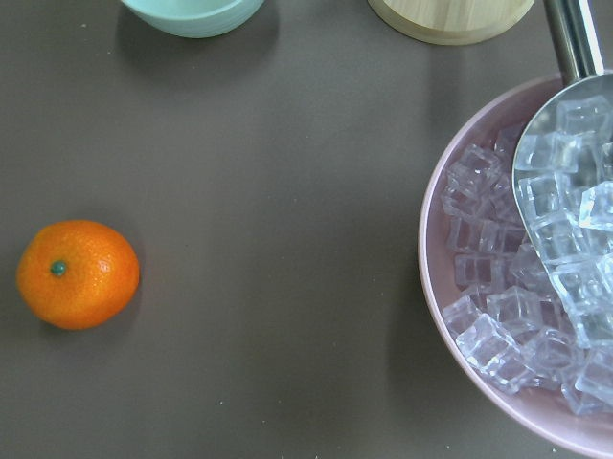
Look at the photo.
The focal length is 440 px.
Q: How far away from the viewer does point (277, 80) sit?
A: Close to 35.8 cm.
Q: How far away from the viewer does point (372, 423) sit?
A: Close to 30.3 cm.
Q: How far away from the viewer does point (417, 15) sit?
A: Close to 35.1 cm.
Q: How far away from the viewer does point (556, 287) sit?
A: Close to 23.3 cm.
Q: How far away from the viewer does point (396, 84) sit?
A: Close to 35.3 cm.
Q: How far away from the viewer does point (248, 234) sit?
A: Close to 33.3 cm.
